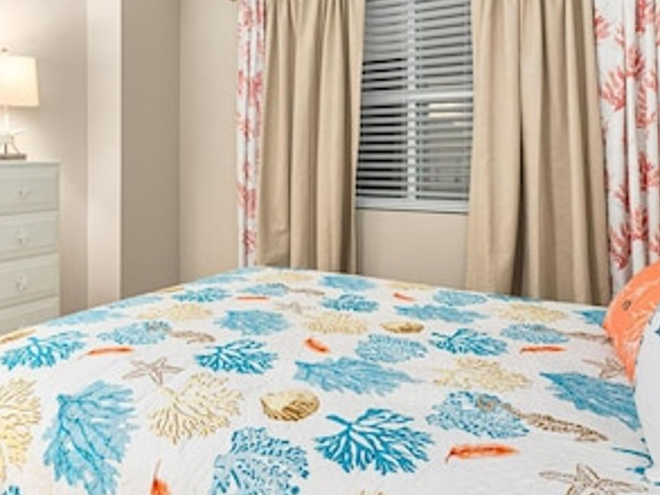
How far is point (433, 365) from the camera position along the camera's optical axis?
5.29 feet

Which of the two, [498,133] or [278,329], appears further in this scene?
[498,133]

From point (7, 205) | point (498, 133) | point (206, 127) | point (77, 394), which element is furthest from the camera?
point (206, 127)

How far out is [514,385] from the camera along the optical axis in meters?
1.50

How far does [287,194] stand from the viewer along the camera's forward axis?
359 cm

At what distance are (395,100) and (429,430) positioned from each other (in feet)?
8.19

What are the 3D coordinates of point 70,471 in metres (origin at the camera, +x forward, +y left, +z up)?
(1.24, 0.52, -0.44)

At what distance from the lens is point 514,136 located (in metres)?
3.04

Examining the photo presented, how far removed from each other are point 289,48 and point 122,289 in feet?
5.68

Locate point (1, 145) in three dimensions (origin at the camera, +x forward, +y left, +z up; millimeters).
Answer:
(2944, 1718, 526)

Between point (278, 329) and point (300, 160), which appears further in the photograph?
point (300, 160)

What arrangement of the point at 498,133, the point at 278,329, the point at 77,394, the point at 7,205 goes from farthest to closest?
the point at 498,133 → the point at 7,205 → the point at 278,329 → the point at 77,394

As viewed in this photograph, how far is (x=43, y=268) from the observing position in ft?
9.22

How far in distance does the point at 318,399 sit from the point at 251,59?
266 centimetres

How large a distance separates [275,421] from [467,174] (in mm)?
2339

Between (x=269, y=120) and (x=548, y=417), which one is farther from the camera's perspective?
(x=269, y=120)

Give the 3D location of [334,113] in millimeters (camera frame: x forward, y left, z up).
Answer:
(3400, -6, 749)

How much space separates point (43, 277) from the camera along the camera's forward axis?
2813 millimetres

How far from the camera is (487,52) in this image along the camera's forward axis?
306 centimetres

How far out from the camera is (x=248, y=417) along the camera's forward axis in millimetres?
1250

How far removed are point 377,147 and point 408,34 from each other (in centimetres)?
63

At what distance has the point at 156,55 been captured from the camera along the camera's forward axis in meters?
3.67

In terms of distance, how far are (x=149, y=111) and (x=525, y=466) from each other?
10.3ft
